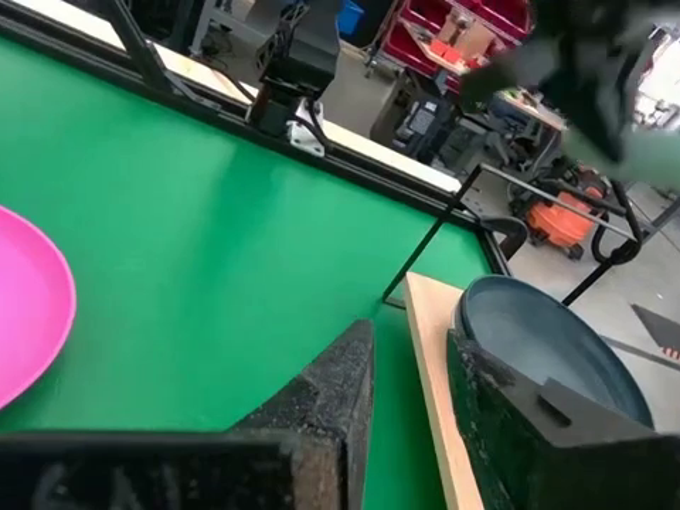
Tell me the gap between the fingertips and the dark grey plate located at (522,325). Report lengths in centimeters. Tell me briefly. Around 36.9 cm, I'd say.
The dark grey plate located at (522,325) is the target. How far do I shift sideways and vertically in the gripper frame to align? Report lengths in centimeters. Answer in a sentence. Move the gripper 14.7 cm to the right and 16.3 cm down.
